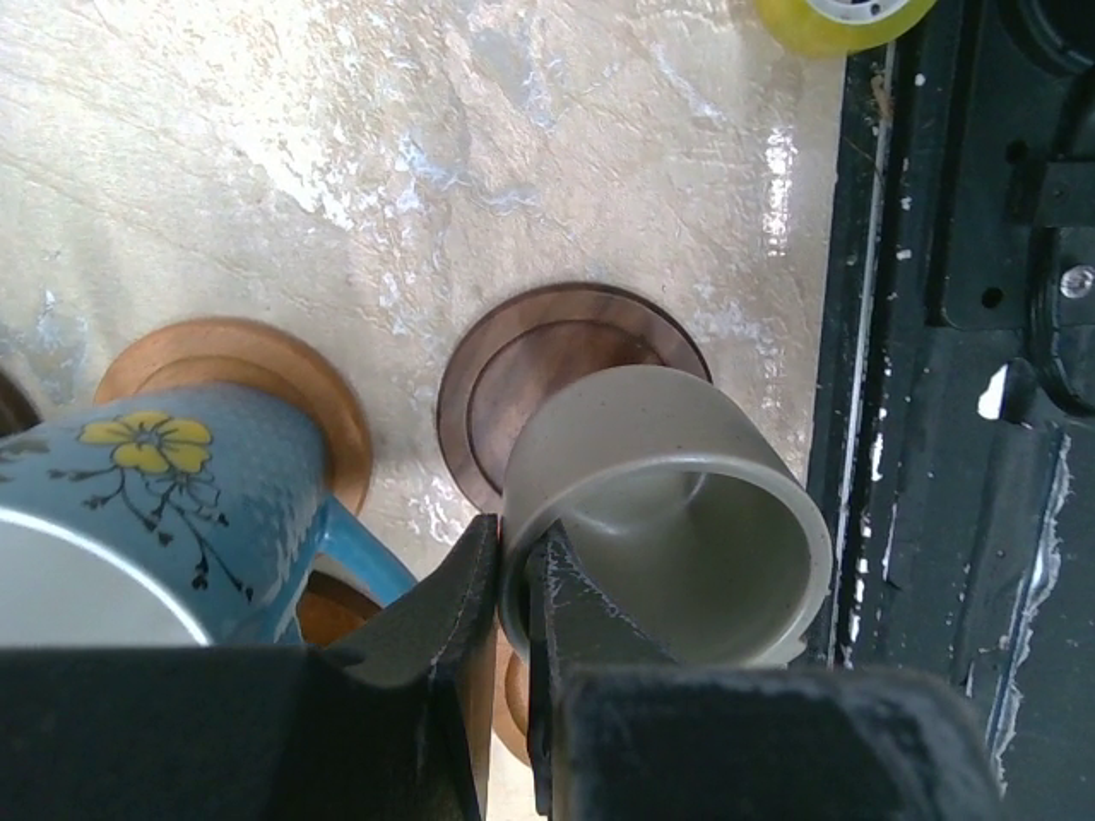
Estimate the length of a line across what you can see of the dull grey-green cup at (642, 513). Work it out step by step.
Physical span: about 6.0 cm
Edges: (504, 509), (822, 519)
Span in pixels = sqrt((822 - 504)^2 + (519 - 509)^2) = 318 px
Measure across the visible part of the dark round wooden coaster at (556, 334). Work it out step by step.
Physical span: about 8.1 cm
Edges: (441, 444), (659, 309)
Span in pixels = sqrt((659 - 441)^2 + (444 - 309)^2) = 256 px
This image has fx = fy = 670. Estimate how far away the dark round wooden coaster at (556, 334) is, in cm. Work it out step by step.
Depth = focal length * physical span / span in pixels = 670 * 8.1 / 256 = 21.2 cm
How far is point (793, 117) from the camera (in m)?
0.19
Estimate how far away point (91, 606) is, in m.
0.12
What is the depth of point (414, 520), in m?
0.23
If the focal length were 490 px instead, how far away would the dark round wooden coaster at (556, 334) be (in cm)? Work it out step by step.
Depth = focal length * physical span / span in pixels = 490 * 8.1 / 256 = 15.5 cm
